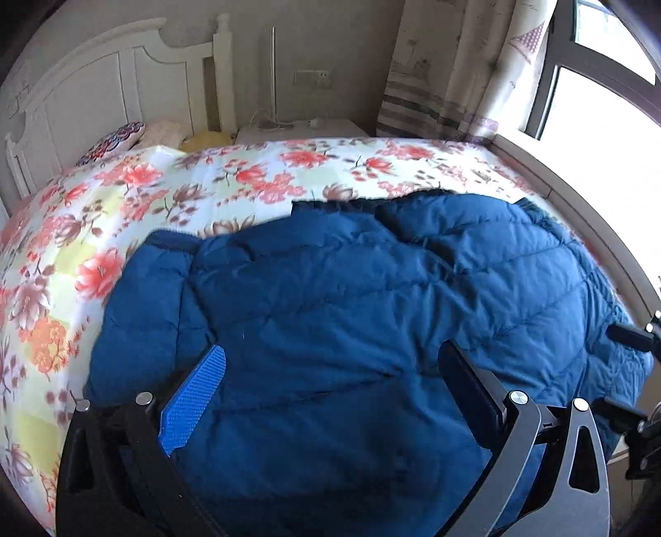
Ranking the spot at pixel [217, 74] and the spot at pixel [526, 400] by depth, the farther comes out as the spot at pixel [217, 74].
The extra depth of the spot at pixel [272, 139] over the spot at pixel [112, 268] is 0.596m.
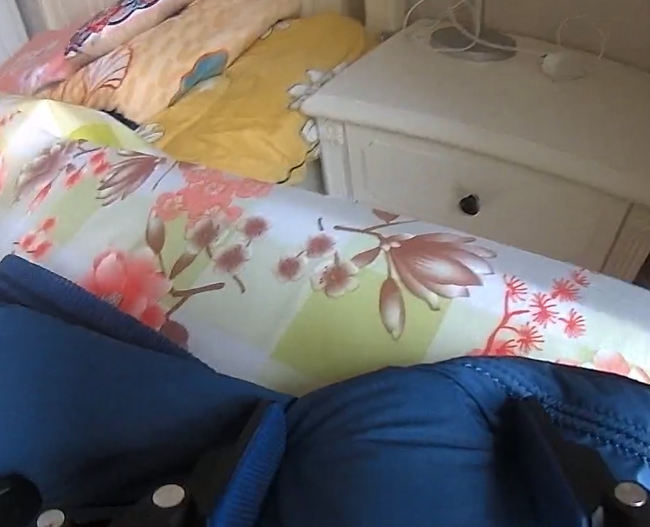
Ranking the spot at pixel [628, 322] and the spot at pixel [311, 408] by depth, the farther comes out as the spot at pixel [628, 322].
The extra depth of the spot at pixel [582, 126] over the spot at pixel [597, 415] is 0.379m.
